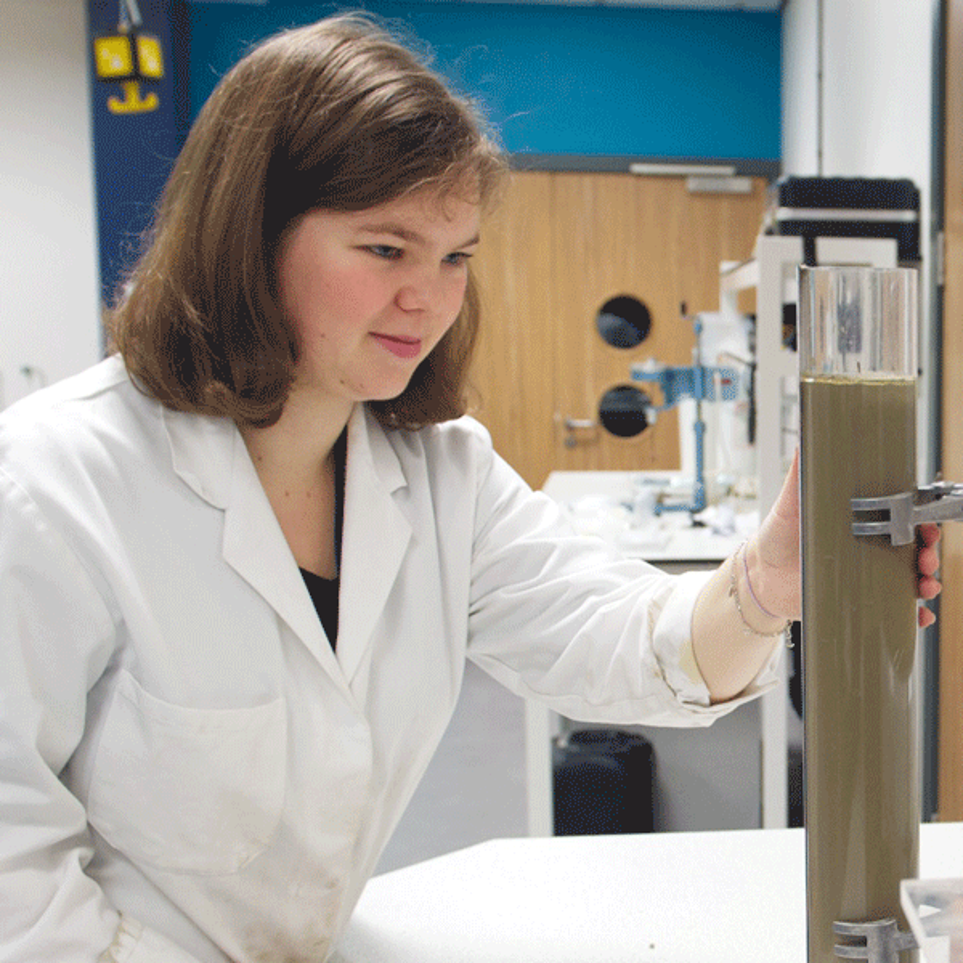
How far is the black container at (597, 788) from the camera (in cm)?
236.7
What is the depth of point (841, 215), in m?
2.514
